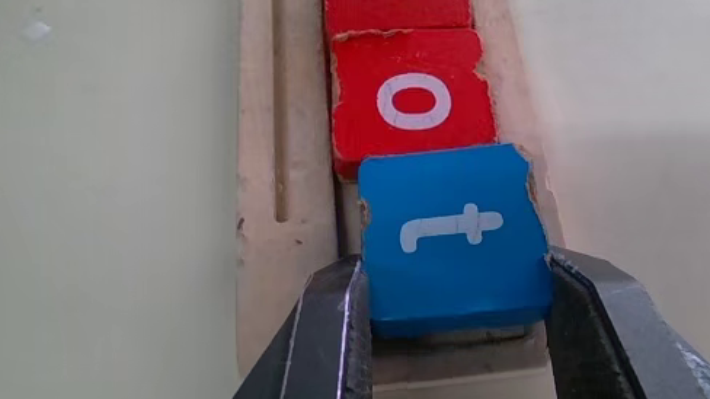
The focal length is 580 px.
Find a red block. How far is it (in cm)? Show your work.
Location: (409, 89)
Opposite edges: (333, 110), (485, 83)
Apparent span = sqrt((485 - 333)^2 + (110 - 83)^2) = 154 px
Actual span: about 3.1 cm
Depth = focal length * actual span / apparent span = 580 * 3.1 / 154 = 11.7 cm
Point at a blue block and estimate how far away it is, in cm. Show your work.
Location: (454, 239)
Opposite edges: (363, 251), (542, 230)
Apparent span = sqrt((542 - 363)^2 + (251 - 230)^2) = 180 px
Actual span: about 3.0 cm
Depth = focal length * actual span / apparent span = 580 * 3.0 / 180 = 9.7 cm
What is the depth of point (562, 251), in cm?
9.5
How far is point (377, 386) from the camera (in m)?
0.099
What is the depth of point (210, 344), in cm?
10.3
